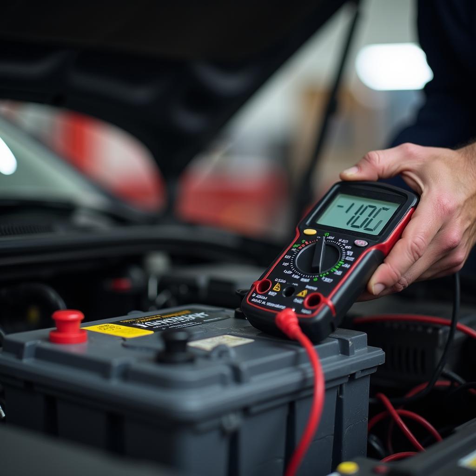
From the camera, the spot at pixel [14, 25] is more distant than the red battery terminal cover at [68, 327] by 12.0 inches.
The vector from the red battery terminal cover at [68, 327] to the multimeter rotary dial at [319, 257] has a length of 8.4 inches.
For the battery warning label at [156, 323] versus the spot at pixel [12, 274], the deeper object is the spot at pixel [12, 274].
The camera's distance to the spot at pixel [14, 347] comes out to 27.8 inches.
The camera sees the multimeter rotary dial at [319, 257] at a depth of 30.5 inches.
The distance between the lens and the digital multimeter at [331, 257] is 30.6 inches.
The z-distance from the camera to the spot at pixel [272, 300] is 29.8 inches.
